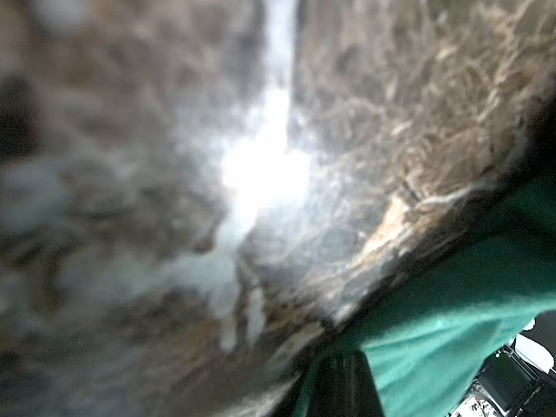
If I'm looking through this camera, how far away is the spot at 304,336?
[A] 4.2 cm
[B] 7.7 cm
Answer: B
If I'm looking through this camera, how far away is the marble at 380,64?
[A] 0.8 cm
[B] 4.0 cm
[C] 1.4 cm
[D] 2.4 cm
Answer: B
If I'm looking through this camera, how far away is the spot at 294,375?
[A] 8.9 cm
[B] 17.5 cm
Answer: A
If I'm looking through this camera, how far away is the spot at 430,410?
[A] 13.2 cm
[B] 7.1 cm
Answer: A
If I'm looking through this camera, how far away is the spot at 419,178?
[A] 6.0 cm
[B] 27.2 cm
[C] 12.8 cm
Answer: A
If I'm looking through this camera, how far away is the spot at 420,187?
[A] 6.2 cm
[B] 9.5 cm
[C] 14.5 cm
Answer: A
